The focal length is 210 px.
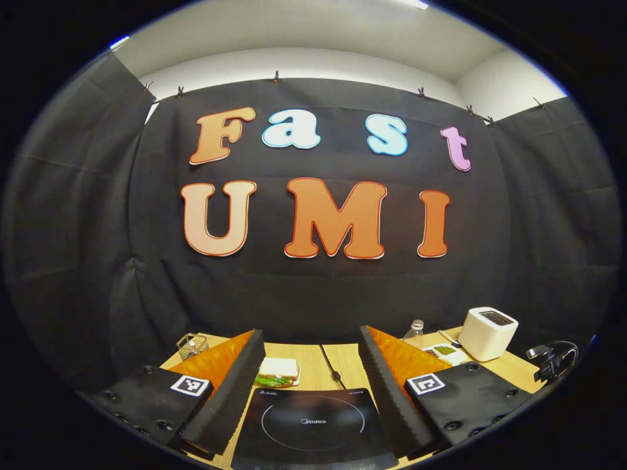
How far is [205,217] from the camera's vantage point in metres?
0.688

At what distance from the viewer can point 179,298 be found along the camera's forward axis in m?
0.719

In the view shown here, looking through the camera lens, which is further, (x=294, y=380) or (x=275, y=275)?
(x=275, y=275)

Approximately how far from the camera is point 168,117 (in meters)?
0.673

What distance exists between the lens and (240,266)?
0.717m

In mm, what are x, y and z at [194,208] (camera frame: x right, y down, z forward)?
(-440, -113, 683)

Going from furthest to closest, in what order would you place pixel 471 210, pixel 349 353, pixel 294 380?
1. pixel 471 210
2. pixel 349 353
3. pixel 294 380

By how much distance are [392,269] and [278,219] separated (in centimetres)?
47.0

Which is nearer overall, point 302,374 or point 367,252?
point 302,374

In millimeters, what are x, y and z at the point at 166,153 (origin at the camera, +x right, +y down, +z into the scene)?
(-638, -408, 682)

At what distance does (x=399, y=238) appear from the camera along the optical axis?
73.2 cm

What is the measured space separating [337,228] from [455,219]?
514 millimetres

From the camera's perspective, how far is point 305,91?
0.717 meters

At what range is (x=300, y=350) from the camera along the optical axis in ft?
2.042

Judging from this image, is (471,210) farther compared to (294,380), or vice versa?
(471,210)

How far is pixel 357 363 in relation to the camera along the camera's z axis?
54.1 cm

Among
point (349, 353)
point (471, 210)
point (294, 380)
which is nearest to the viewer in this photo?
point (294, 380)

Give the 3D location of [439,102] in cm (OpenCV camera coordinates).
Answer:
(69.0, -81.1, 74.3)

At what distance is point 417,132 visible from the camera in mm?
725

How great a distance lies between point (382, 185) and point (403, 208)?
0.126m

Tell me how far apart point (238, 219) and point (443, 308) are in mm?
948

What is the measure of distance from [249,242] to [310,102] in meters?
0.699

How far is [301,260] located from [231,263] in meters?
0.258
